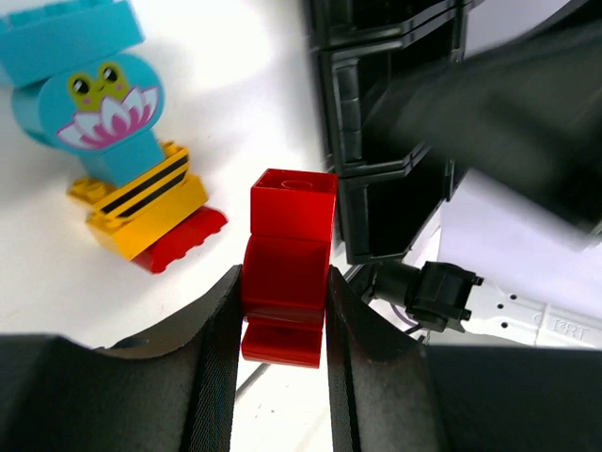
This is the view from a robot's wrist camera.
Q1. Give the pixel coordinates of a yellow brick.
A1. (x=141, y=202)

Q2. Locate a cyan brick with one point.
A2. (x=94, y=94)

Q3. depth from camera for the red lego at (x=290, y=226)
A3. 13.5 cm

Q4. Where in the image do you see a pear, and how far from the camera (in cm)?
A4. There isn't a pear in this view.

